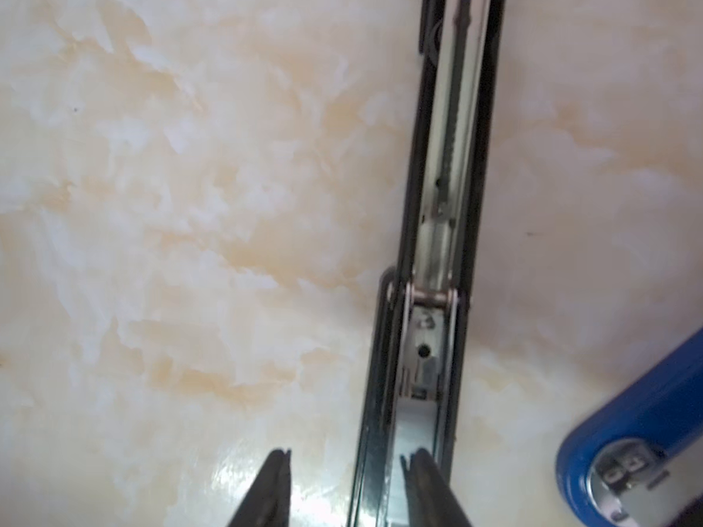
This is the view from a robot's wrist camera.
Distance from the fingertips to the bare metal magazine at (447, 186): 3 inches.
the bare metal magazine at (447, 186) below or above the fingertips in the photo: Above.
